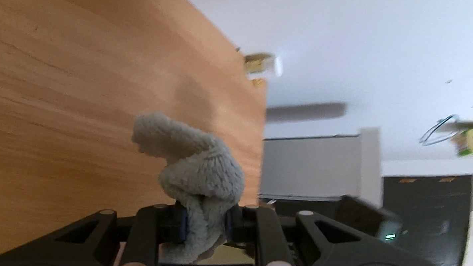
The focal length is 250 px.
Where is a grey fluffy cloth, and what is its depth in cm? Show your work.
Position in the image: (200, 175)
Endpoints: (163, 190), (242, 171)
Span in pixels = sqrt((242 - 163)**2 + (190 - 171)**2) = 81 px
Physical span ~ 3.8 cm
Depth = focal length * physical span / span in pixels = 250 * 3.8 / 81 = 11.7 cm
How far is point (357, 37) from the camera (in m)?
0.367
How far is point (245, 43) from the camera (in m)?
0.464
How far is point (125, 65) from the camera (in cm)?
26.1
